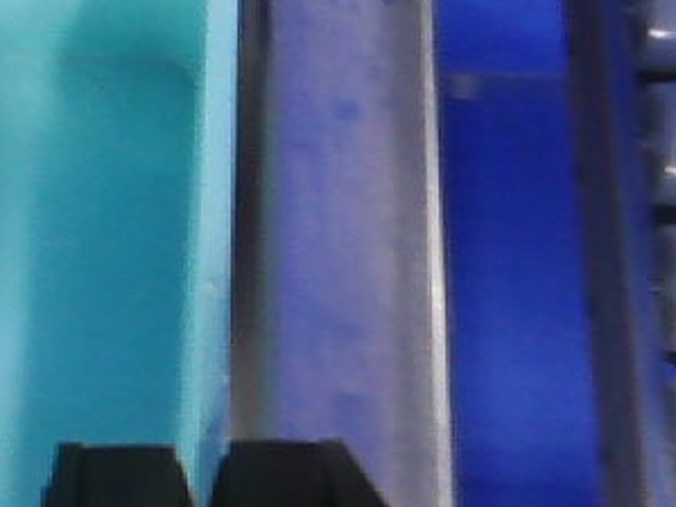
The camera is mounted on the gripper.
Quick one: depth of the spot at (x=288, y=245) (millimetres)?
Answer: 239
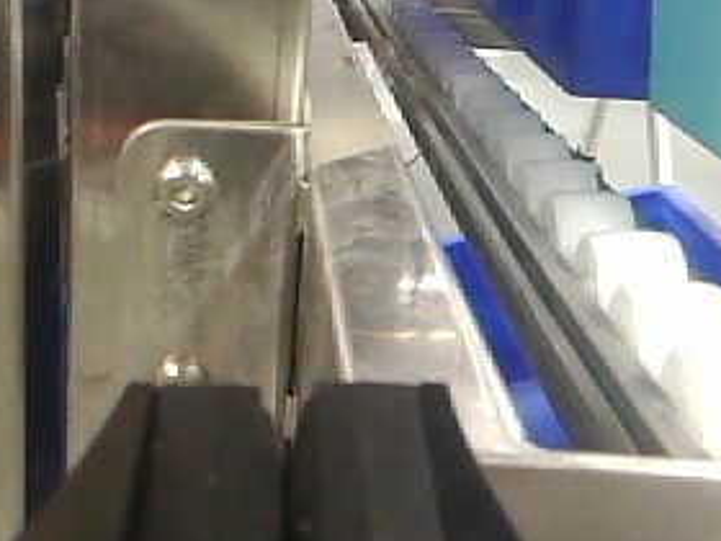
Quick one: depth of the spot at (x=392, y=310) (millimetres)?
Answer: 216
